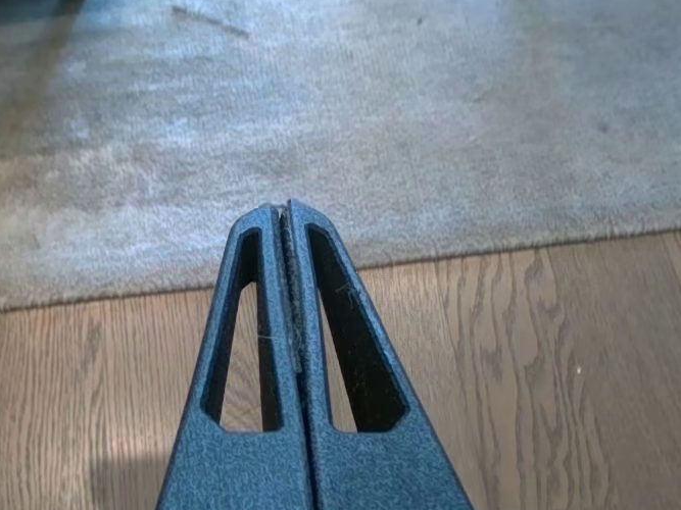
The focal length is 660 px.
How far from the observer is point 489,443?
27.30 inches

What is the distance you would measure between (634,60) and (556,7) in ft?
0.377

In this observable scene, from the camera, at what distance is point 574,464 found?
694mm

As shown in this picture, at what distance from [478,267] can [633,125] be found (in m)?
0.262

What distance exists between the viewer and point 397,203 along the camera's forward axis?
0.776m

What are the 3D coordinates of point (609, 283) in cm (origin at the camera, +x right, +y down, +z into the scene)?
(28.3, 3.1, 76.8)

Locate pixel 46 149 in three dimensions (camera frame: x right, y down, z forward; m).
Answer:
(-0.364, -0.131, 0.768)

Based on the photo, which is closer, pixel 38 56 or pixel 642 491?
pixel 642 491

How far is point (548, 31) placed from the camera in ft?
2.875

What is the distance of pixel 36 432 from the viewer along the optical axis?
662mm

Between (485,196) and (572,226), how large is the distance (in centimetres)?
9.8

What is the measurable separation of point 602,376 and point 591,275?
10.9cm

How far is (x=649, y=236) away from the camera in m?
0.791

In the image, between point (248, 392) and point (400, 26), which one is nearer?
point (248, 392)

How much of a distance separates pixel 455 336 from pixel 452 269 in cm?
7.5

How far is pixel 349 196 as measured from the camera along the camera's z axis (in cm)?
77.5

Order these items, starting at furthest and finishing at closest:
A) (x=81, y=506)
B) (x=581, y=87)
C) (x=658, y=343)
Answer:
(x=581, y=87), (x=658, y=343), (x=81, y=506)

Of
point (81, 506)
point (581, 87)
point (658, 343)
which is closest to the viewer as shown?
point (81, 506)

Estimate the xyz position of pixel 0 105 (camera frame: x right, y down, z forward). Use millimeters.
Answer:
(-436, -193, 784)

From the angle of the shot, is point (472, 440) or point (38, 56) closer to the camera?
point (472, 440)

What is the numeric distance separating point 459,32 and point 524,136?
0.163m

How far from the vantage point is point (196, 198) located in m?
0.760

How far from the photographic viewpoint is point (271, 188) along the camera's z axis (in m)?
0.765
